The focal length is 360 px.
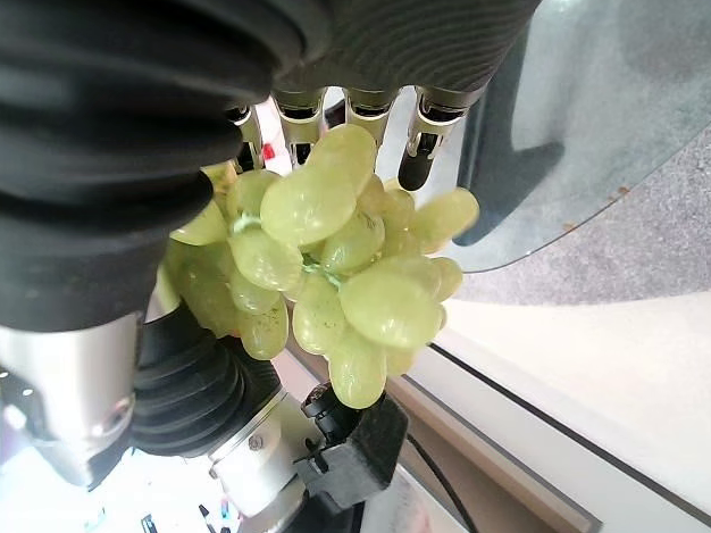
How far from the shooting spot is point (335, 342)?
0.375 ft

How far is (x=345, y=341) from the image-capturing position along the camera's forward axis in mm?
113

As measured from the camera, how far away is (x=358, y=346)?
0.113 meters

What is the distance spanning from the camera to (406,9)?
0.209 feet

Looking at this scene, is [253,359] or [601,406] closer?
[253,359]

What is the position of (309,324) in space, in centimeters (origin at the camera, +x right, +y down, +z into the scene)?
(-1.4, 1.8, 11.0)

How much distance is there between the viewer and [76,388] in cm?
8.6

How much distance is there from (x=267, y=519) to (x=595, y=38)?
1.726 ft

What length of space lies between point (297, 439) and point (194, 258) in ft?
0.267

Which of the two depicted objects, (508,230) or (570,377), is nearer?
(508,230)

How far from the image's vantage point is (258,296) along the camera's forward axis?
0.129 metres

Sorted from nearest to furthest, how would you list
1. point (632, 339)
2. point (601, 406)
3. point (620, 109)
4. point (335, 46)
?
point (335, 46)
point (620, 109)
point (632, 339)
point (601, 406)

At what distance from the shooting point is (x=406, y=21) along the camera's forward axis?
6.6 centimetres

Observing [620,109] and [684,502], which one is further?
[684,502]

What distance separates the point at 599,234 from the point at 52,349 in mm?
1037

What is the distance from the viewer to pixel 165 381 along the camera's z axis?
0.116 metres

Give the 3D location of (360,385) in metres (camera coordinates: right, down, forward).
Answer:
(0.002, 0.039, 0.114)

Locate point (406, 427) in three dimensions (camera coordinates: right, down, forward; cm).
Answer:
(2.4, 7.9, 17.2)

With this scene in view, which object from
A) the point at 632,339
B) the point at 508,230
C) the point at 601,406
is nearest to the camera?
the point at 508,230

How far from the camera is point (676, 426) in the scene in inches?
39.06

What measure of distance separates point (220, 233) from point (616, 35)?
0.474m

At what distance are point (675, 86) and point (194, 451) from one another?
1.705 ft

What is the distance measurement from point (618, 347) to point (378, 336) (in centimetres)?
116.0
